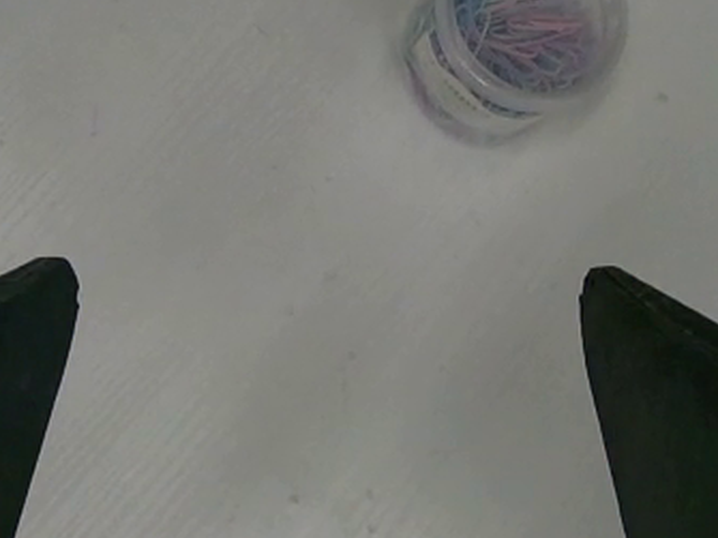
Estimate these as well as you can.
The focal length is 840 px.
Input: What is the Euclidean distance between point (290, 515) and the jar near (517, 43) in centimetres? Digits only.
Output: 16.3
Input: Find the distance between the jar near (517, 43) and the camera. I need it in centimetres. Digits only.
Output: 24.3
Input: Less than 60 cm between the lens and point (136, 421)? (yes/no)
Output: Yes.
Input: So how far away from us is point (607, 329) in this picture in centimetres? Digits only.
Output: 13.5
